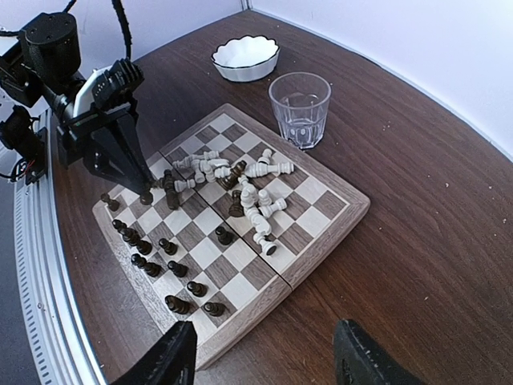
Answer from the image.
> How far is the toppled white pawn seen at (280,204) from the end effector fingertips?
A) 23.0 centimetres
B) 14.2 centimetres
A
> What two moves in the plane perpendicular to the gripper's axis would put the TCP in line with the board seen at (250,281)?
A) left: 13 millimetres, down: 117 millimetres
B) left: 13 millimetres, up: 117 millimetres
A
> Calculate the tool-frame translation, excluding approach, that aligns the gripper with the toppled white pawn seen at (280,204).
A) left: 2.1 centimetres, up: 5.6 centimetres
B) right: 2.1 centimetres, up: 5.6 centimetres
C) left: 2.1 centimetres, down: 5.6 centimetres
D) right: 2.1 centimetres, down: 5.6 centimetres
D
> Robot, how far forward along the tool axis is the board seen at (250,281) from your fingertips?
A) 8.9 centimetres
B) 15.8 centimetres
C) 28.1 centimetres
B
